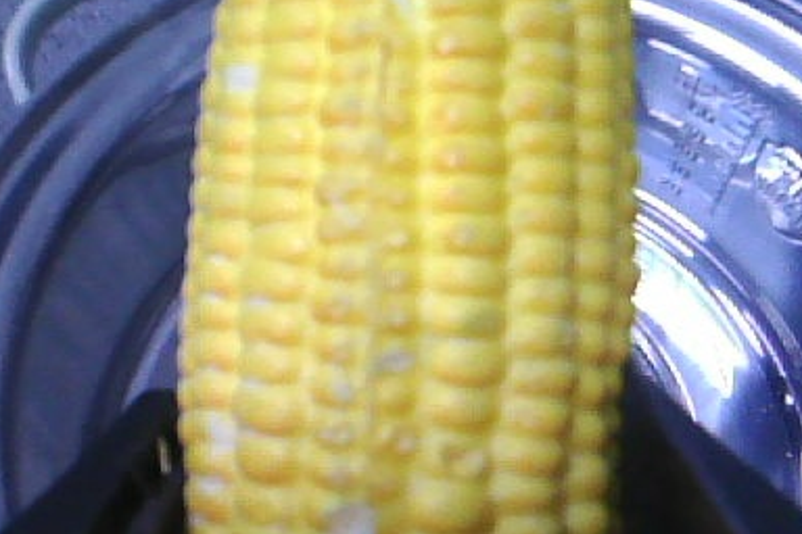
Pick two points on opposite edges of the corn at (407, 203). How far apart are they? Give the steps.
True span ≈ 4.5 cm
Edges: (195, 203), (631, 203)
Span in the image = 631 - 195 = 436 px
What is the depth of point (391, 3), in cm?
9.6
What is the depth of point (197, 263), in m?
0.103
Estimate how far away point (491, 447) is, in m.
0.092
